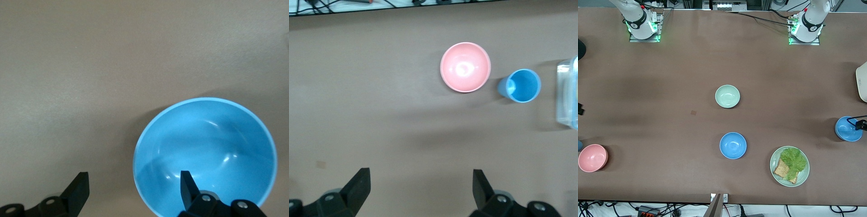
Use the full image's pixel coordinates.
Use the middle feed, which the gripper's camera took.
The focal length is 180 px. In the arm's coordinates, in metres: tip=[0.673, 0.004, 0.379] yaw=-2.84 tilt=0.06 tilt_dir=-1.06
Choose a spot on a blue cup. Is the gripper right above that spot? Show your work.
Blue cup: at (523, 85)
Spot straight below the gripper: (431, 120)
Gap right in the image ≈ 0.264 m
Gap up in the image ≈ 0.102 m
Image right, in the arm's axes = (cos(yaw), sin(yaw)) = (cos(-2.84), sin(-2.84)) = (-0.955, -0.297)
Image up, in the arm's axes = (-sin(yaw), cos(yaw)) = (0.297, -0.955)
Move = gap right · image right + gap up · image up = 0.264 · (-0.955, -0.297) + 0.102 · (0.297, -0.955) = (-0.222, -0.176) m
New position = tip + move = (0.673, 0.004) + (-0.222, -0.176) = (0.451, -0.172) m
Distance to move = √((-0.222)² + (-0.176)²) = 0.283 m
Lined up (within 0.02 m)? 0.283 ≥ 0.02, so no
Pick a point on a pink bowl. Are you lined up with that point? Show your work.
Pink bowl: at (465, 67)
Spot straight below the gripper: (431, 120)
Gap right in the image ≈ 0.106 m
Gap up in the image ≈ 0.161 m
Image right, in the arm's axes = (cos(yaw), sin(yaw)) = (cos(-2.84), sin(-2.84)) = (-0.955, -0.297)
Image up, in the arm's axes = (-sin(yaw), cos(yaw)) = (0.297, -0.955)
Move = gap right · image right + gap up · image up = 0.106 · (-0.955, -0.297) + 0.161 · (0.297, -0.955) = (-0.053, -0.185) m
New position = tip + move = (0.673, 0.004) + (-0.053, -0.185) = (0.620, -0.181) m
Distance to move = √((-0.053)² + (-0.185)²) = 0.192 m
Lined up (within 0.02 m)? 0.192 ≥ 0.02, so no
